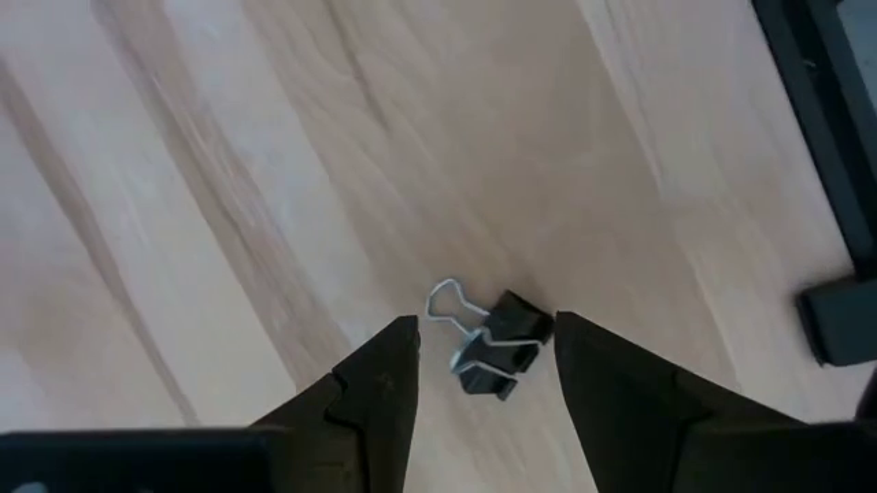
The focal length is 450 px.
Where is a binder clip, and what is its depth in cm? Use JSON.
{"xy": [498, 351], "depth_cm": 14.0}
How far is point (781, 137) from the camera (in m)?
0.13
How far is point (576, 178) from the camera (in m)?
0.14
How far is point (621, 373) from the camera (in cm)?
7.3
